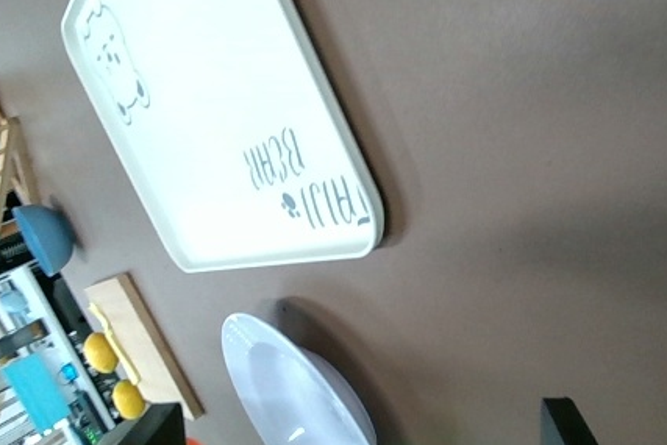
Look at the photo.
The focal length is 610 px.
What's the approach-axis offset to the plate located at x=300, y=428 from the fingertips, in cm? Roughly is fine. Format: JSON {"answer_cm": 37}
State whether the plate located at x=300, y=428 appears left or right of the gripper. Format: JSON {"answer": "left"}
